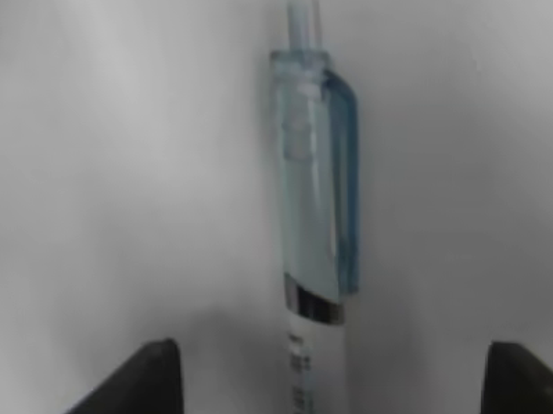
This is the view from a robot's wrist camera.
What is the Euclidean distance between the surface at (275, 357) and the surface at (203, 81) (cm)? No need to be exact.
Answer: Roughly 6 centimetres.
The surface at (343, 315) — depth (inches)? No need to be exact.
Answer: Roughly 5 inches.
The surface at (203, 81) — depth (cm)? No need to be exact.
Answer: Roughly 13 centimetres.
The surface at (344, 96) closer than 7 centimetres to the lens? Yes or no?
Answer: No.
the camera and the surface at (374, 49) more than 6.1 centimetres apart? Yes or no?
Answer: Yes.
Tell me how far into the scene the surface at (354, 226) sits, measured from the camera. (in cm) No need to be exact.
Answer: Roughly 13 centimetres.
